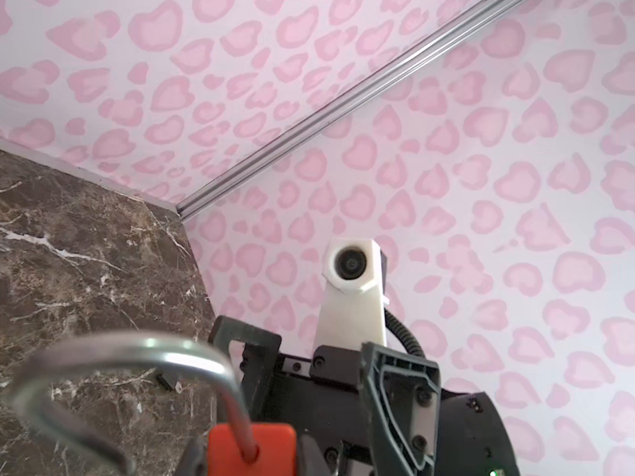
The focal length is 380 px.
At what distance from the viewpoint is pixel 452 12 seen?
773mm

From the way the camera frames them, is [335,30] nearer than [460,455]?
No

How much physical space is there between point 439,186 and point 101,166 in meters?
0.629

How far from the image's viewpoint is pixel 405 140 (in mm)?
815

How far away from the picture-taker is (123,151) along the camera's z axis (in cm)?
61.5

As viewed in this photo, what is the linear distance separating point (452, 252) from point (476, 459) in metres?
0.542

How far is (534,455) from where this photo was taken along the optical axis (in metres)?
0.713

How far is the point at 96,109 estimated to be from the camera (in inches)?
20.17

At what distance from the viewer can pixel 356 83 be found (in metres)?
0.813

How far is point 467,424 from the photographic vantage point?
0.275m

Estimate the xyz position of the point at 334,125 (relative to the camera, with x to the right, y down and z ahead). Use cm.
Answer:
(2.9, -22.7, 84.8)

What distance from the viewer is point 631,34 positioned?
0.758 m

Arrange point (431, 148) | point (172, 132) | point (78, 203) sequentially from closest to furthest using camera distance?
point (78, 203), point (172, 132), point (431, 148)

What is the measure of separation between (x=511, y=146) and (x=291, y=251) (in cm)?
45.1

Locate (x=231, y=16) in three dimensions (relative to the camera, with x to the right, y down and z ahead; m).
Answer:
(-0.121, -0.283, 0.514)

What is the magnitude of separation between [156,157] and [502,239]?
64.7 cm

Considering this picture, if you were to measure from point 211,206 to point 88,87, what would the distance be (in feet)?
1.436

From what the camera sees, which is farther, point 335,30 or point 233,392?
point 335,30

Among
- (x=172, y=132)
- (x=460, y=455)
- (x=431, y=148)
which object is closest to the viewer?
(x=460, y=455)

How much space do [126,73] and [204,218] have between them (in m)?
0.436

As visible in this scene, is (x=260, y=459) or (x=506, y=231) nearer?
(x=260, y=459)

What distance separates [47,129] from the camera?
49.1cm

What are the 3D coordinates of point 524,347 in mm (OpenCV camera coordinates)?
(346, 176, 736)
